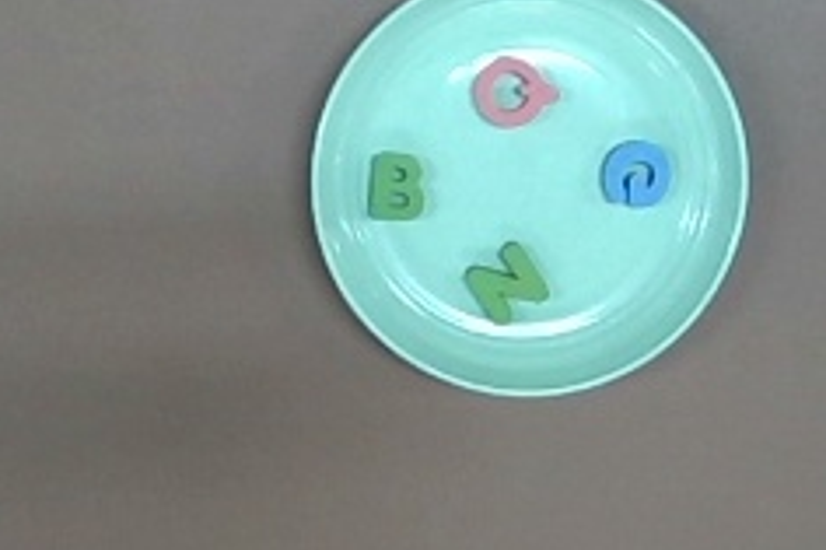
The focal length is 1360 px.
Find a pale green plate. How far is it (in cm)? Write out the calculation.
Pixel: (526, 260)
Edges: (313, 180), (747, 180)
Size in pixels = 747 − 313 = 434 px
Actual size ≈ 19.7 cm
Depth = focal length × actual size / size in pixels = 1360 × 19.7 / 434 = 61.7 cm
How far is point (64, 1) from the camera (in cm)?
62.8
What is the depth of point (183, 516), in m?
0.66
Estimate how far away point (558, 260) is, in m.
0.64
